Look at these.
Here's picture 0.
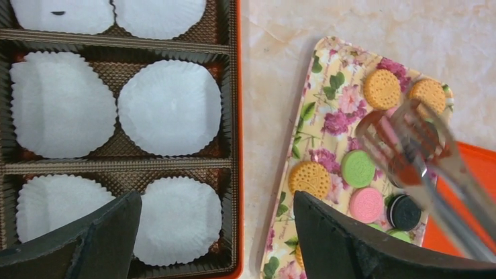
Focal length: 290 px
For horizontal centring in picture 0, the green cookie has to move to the left.
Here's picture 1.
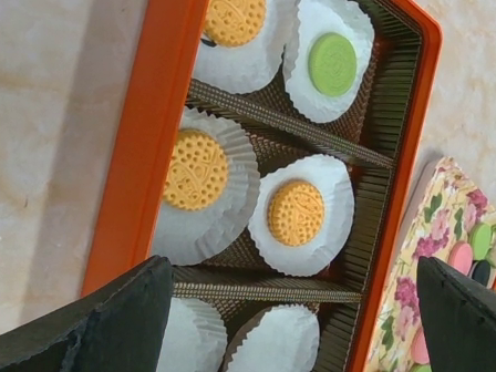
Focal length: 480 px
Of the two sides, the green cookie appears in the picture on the right.
